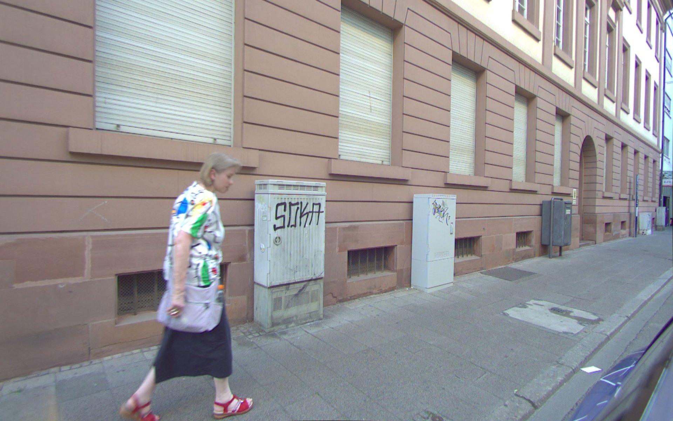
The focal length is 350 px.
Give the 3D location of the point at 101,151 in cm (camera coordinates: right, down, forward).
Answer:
(-192, -44, 291)

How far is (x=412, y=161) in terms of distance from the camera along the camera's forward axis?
5.64m

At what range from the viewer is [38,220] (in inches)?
106

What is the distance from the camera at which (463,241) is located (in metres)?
6.94

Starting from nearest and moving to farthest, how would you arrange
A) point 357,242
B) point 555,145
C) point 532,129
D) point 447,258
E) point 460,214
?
point 357,242 → point 447,258 → point 460,214 → point 532,129 → point 555,145

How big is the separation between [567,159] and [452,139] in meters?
6.36

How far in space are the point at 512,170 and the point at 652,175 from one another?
58.0 ft

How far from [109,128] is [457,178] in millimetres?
5454

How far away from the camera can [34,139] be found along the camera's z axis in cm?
267

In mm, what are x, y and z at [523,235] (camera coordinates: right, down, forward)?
(4857, 707, 8822)

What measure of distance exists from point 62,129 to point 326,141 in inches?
107

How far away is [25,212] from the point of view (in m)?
2.64

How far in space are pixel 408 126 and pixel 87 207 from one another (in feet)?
14.4

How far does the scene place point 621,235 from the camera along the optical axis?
14691 millimetres

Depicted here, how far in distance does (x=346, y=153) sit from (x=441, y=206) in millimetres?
1740

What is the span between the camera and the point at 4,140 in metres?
2.55

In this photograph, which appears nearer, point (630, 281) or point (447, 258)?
point (447, 258)

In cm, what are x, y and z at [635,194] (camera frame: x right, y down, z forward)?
(1432, -54, 1644)

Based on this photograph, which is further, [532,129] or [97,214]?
[532,129]

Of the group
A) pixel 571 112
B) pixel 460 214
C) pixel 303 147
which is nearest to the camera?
pixel 303 147

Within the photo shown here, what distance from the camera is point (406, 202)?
18.2 feet

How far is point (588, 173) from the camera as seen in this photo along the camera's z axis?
12879 mm

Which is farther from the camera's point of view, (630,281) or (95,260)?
(630,281)
